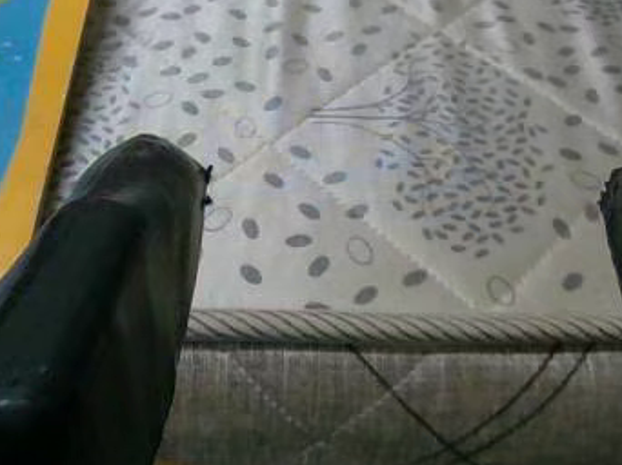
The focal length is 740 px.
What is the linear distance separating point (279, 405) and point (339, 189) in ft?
0.253

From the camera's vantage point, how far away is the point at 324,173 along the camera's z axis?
0.272 meters

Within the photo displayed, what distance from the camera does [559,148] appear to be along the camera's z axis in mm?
285

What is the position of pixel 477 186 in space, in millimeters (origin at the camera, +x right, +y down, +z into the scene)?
(62, -17, 272)

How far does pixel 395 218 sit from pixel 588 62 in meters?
0.126

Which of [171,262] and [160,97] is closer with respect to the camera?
[171,262]

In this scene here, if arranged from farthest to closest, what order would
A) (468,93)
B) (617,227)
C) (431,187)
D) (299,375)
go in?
(468,93), (431,187), (299,375), (617,227)

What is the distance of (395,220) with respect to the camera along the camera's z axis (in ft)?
0.859

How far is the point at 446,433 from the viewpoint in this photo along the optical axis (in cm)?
24.8

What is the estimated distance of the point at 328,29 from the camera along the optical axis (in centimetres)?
31.5

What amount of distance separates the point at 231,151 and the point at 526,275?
114mm

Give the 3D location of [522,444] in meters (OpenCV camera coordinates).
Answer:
(0.070, 0.069, 0.251)

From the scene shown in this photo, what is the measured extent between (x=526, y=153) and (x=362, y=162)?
6.5cm

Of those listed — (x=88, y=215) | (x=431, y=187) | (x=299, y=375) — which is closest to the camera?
(x=88, y=215)

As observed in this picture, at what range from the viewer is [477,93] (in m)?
0.299

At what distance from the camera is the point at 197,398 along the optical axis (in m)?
0.240

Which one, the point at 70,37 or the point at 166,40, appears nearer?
the point at 70,37

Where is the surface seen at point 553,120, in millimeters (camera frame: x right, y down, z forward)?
(99, -45, 293)

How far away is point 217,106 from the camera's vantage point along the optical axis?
28.7cm

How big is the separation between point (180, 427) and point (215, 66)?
0.459ft

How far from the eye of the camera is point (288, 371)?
9.40 inches

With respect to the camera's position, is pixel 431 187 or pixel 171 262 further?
pixel 431 187

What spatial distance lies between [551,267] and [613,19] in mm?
149
